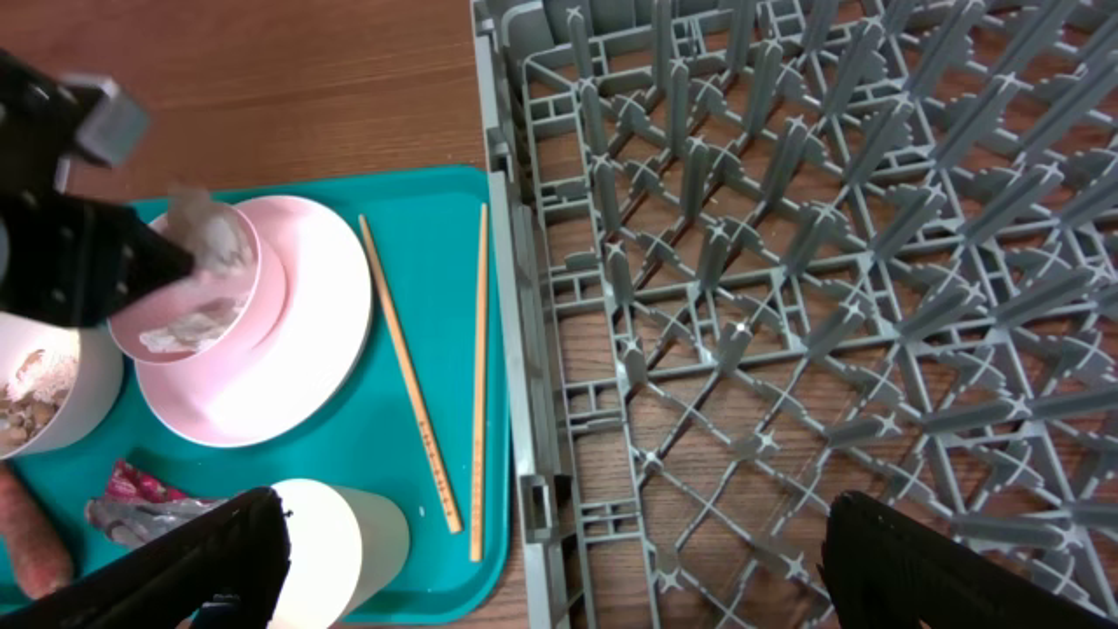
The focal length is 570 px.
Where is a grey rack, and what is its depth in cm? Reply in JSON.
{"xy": [809, 241], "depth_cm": 29.9}
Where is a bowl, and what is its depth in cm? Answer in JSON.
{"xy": [257, 285], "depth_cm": 37.6}
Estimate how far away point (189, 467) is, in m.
0.398
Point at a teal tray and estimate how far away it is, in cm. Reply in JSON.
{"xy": [421, 203], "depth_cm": 42.9}
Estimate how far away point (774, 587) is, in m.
0.307
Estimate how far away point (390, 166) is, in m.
0.447
